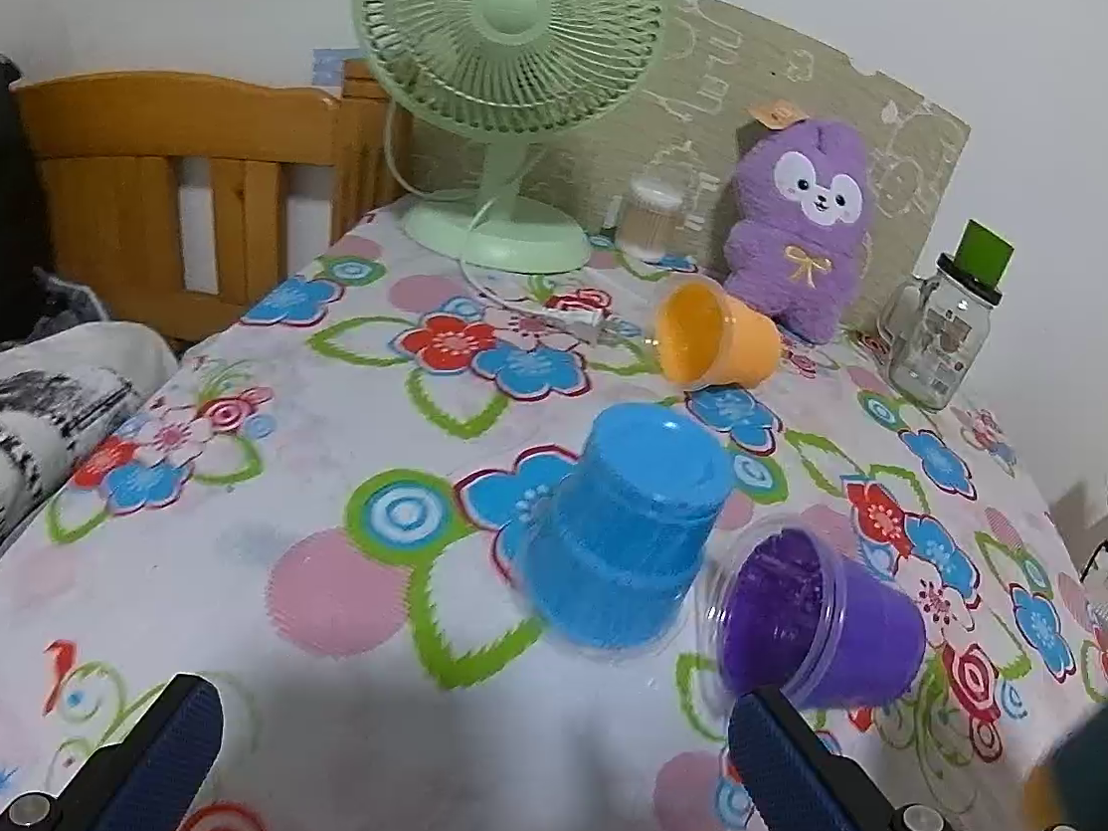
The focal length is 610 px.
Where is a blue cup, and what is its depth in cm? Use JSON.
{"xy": [616, 538], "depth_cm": 20.0}
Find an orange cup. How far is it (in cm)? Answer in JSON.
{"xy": [715, 334], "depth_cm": 35.5}
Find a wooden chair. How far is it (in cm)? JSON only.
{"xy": [188, 170], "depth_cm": 62.2}
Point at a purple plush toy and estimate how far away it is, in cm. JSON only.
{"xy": [805, 220], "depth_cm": 44.5}
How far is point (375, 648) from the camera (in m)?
0.221
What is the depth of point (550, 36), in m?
0.311
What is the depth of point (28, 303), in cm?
66.2
